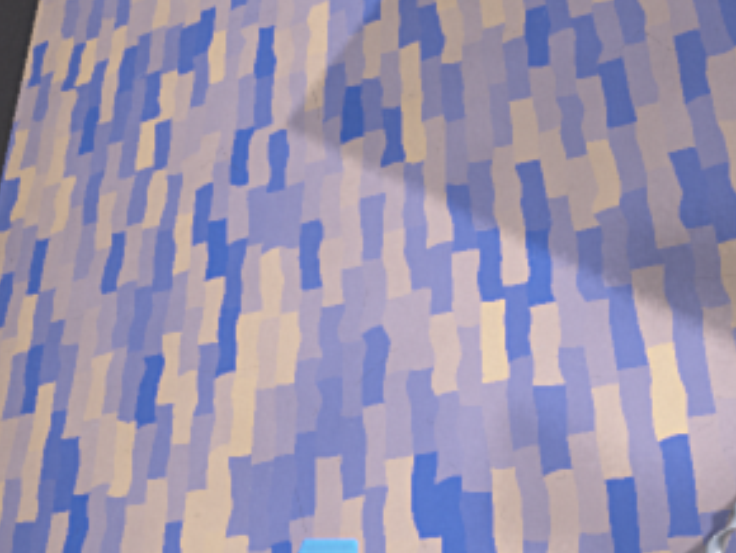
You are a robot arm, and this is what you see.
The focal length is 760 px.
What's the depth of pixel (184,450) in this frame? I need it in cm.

Approx. 31.1 cm

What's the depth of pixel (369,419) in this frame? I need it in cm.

Approx. 28.2 cm

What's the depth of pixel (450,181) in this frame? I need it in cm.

Approx. 31.7 cm

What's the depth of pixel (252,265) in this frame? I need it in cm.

Approx. 34.2 cm

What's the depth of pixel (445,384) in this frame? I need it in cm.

Approx. 27.5 cm

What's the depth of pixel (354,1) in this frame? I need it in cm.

Approx. 39.2 cm

